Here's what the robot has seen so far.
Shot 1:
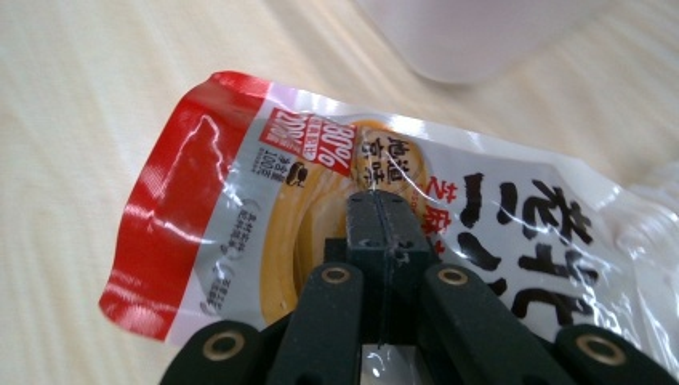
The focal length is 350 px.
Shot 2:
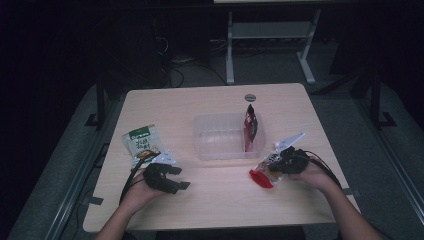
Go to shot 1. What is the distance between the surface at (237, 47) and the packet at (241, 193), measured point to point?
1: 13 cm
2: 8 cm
2: 8 cm
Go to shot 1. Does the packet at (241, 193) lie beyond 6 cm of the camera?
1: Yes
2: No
1: Yes
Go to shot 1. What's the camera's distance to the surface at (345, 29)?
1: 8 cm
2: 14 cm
2: 14 cm
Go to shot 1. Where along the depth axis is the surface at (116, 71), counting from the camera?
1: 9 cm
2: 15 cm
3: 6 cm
2: 15 cm
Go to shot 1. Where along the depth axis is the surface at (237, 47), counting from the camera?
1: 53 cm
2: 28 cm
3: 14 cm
3: 14 cm
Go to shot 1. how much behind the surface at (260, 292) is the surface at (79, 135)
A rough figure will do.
5 cm.
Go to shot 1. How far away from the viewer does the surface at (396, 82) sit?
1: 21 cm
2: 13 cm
2: 13 cm
